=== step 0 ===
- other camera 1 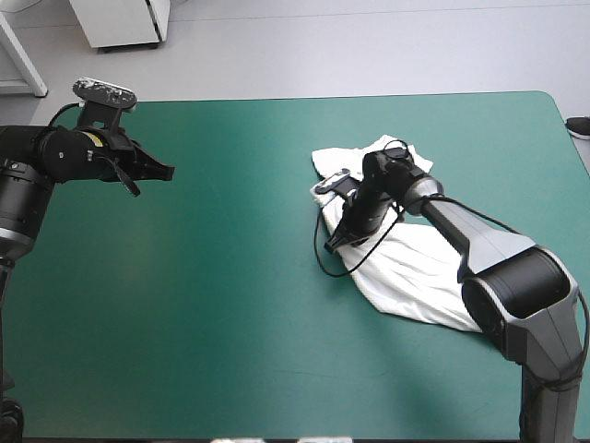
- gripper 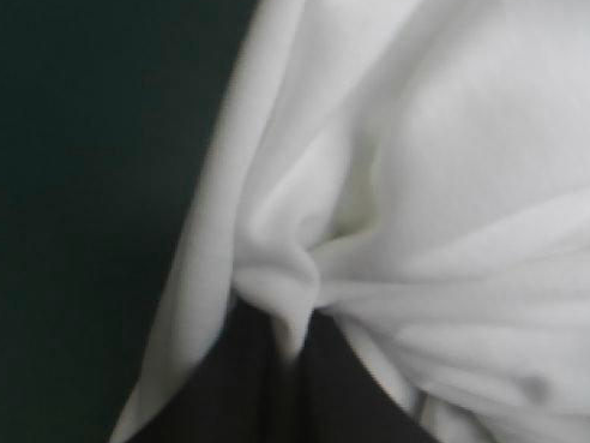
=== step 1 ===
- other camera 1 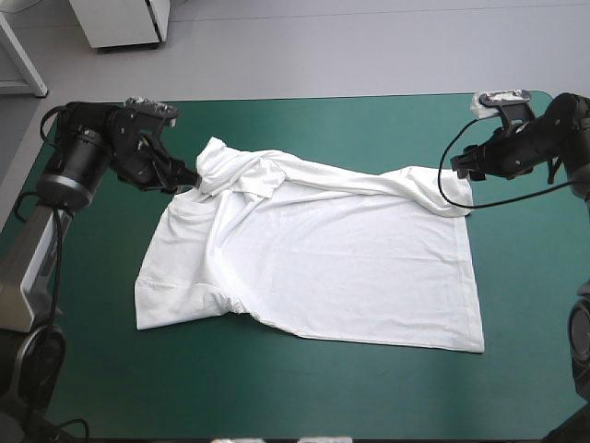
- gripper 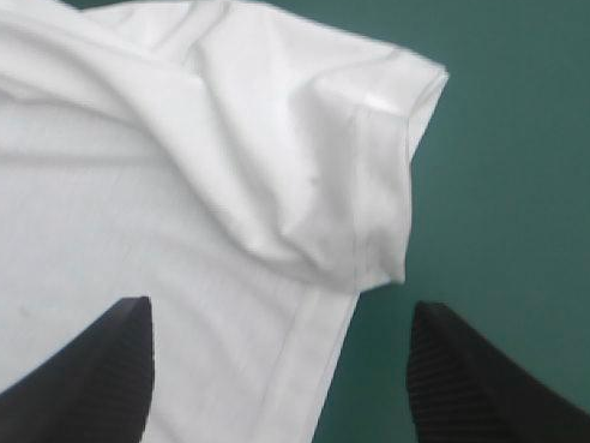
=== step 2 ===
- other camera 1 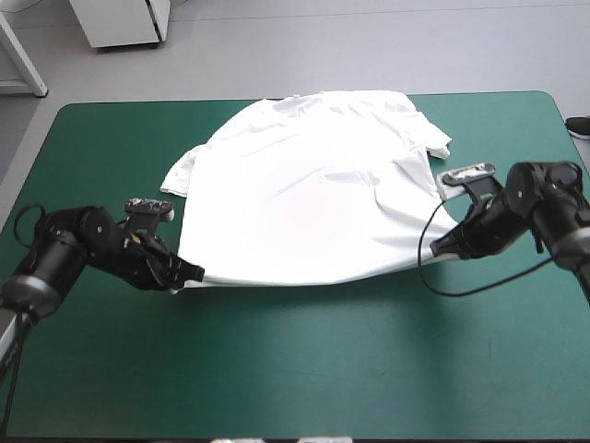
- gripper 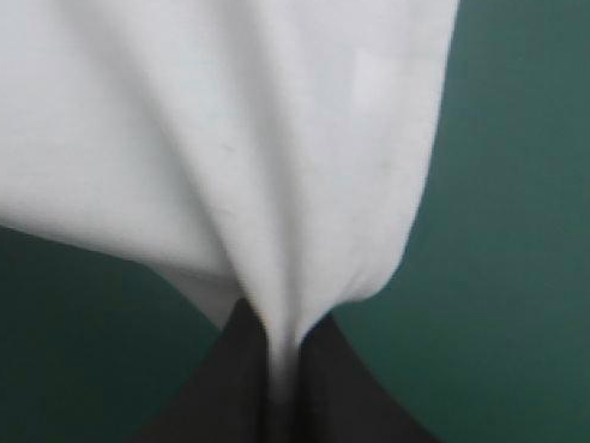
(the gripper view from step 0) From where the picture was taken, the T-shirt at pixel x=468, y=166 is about 104 mm away.
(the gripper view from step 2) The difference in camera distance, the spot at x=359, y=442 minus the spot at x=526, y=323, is -159 mm.
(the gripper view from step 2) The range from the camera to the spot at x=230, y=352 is 96 mm.
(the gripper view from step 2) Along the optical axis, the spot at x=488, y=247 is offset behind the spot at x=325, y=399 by 144 mm.
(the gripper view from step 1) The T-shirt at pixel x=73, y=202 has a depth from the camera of 289 mm.
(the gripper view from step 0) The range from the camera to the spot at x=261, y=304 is 104 mm.
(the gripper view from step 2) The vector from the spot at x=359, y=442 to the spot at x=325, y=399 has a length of 11 mm.
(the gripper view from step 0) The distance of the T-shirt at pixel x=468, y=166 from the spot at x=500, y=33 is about 23 mm.
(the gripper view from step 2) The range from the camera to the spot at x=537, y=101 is 218 mm.
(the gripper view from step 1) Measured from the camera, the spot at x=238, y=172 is 282 mm away.
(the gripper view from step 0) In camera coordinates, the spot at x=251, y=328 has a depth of 103 mm.
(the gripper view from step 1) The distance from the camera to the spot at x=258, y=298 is 279 mm.
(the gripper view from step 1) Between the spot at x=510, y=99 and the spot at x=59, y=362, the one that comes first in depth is the spot at x=59, y=362.
